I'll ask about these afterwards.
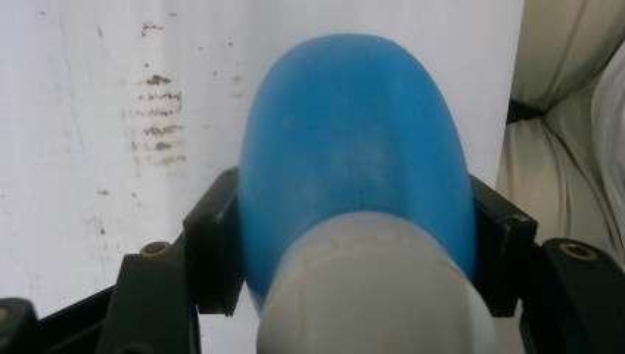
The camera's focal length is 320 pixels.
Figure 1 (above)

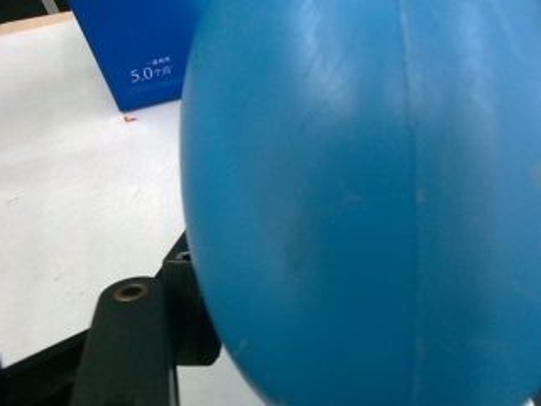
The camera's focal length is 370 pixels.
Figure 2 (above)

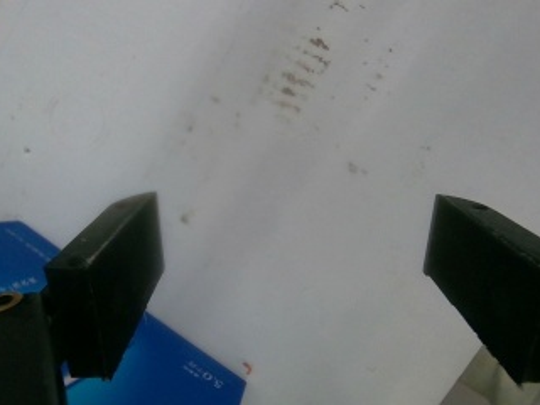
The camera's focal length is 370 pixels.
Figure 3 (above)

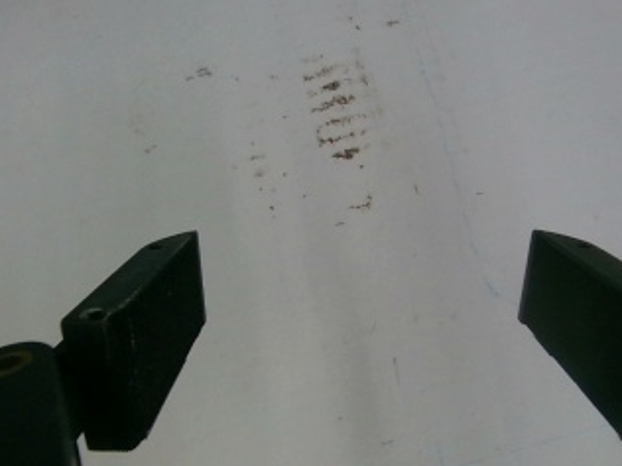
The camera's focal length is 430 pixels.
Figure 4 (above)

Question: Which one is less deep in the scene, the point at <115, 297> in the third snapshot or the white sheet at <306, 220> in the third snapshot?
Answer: the point at <115, 297> in the third snapshot

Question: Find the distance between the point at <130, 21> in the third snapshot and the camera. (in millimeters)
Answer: approximately 305 mm

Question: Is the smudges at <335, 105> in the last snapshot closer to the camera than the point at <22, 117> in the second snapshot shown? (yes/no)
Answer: yes

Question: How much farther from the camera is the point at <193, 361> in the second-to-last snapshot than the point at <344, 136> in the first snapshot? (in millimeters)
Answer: 210 mm

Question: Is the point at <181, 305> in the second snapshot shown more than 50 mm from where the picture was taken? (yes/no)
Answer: yes

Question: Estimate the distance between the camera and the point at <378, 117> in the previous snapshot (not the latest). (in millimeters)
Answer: approximately 294 mm

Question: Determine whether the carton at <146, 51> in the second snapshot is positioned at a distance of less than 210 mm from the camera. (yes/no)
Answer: no

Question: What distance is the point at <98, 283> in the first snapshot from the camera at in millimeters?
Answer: approximately 257 mm

